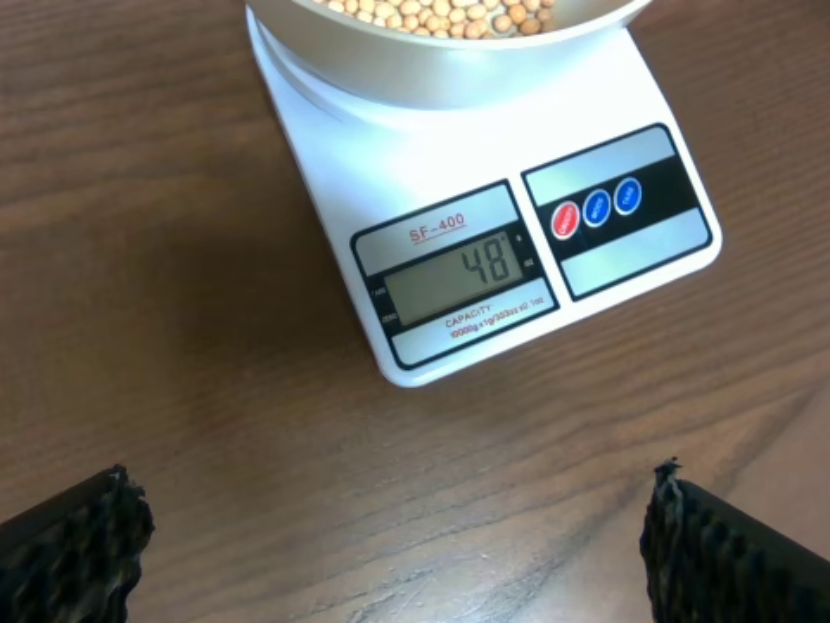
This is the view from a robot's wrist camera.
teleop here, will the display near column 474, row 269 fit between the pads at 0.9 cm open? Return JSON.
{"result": false}
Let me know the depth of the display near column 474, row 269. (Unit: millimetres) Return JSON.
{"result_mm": 217}
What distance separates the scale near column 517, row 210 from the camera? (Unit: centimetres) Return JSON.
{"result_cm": 22.1}
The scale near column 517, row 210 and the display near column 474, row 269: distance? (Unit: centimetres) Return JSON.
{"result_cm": 3.0}
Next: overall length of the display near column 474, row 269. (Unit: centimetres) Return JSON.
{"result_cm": 5.1}
